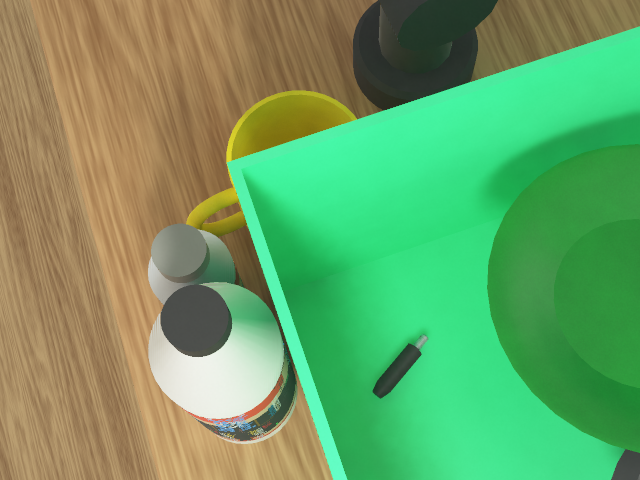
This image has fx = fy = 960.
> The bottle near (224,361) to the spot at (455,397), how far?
8.4 inches
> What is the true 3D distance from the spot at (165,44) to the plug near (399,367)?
11.4 inches
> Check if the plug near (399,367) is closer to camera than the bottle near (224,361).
No
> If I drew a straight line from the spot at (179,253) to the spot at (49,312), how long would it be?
33.6 inches
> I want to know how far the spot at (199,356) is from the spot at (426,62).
11.4 inches
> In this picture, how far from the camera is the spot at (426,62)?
24.7 inches
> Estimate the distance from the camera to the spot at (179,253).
20.2 inches
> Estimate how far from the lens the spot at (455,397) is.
23.8 inches
